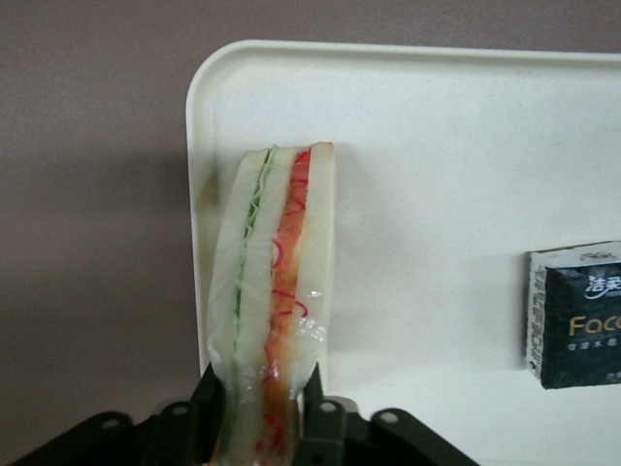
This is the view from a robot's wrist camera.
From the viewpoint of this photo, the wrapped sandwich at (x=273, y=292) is 5.5 in away.
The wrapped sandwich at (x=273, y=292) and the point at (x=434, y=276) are 4.6 in apart.
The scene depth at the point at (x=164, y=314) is 9.1 in.
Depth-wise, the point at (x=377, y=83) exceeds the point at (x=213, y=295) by 1.9 in.
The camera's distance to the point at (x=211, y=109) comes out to 7.7 in.
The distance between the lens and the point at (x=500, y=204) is 8.2 in.
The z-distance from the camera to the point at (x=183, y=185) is 8.2 in.
